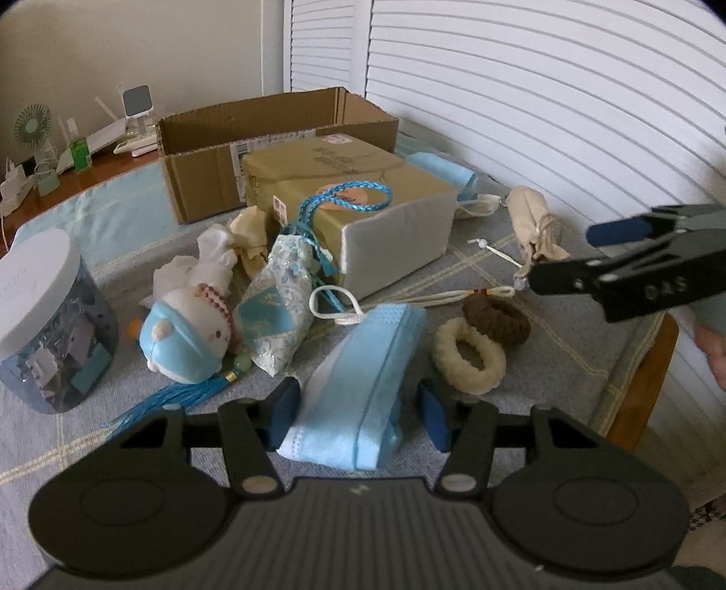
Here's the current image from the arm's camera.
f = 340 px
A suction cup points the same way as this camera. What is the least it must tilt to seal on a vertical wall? 46 deg
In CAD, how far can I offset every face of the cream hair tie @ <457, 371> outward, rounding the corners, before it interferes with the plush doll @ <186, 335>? 10 centimetres
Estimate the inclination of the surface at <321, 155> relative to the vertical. 87 deg
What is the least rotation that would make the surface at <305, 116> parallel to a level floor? 88 deg
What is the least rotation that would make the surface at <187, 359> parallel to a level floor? 69 deg
